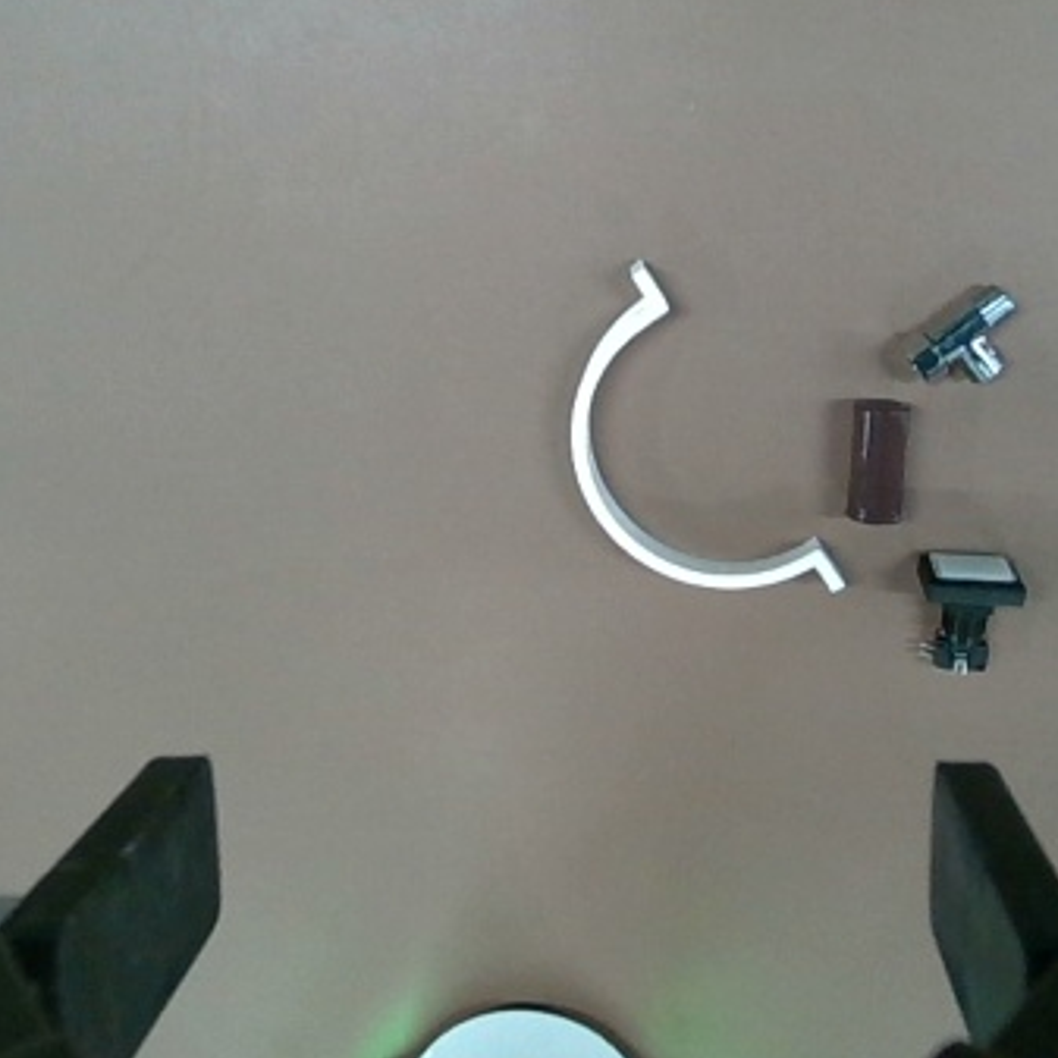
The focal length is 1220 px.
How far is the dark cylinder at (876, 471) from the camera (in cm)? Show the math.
Real span ≈ 6.3 cm
Endpoints: (873, 523), (882, 401)
Apparent span = √((882 - 873)² + (523 - 401)²) = 122 px
Depth = focal length · real span / apparent span = 1220 · 6.3 / 122 = 63.0 cm
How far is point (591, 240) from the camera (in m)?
0.633
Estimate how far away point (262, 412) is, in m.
0.656
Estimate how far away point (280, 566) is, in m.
0.672
